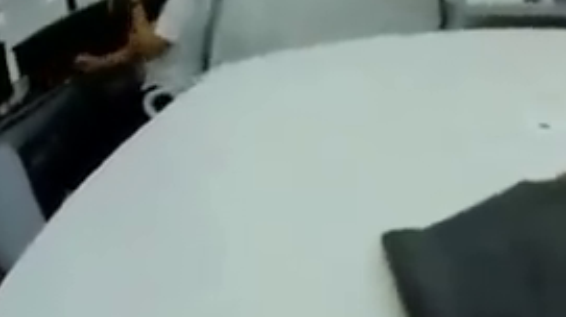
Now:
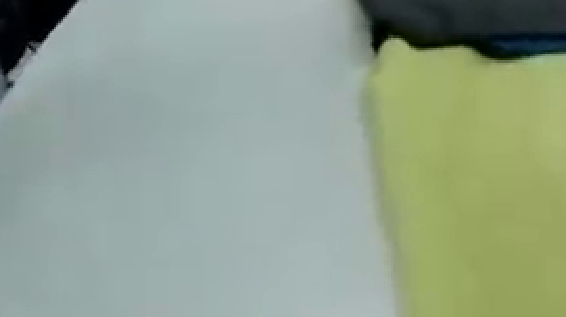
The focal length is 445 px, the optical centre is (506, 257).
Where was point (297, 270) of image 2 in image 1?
out of view
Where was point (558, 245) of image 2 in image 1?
out of view
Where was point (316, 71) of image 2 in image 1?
out of view
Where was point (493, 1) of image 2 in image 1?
out of view
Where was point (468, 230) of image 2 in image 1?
out of view
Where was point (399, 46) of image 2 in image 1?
out of view
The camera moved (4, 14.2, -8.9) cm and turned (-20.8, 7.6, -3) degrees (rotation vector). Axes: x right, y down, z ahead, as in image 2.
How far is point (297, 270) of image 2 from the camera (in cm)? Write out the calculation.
Match in image 1: out of view, so can't triangulate
Depth by eye ≈ 15.1 cm
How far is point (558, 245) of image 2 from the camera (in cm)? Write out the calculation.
Match in image 1: out of view, so can't triangulate
Depth by eye ≈ 17.4 cm
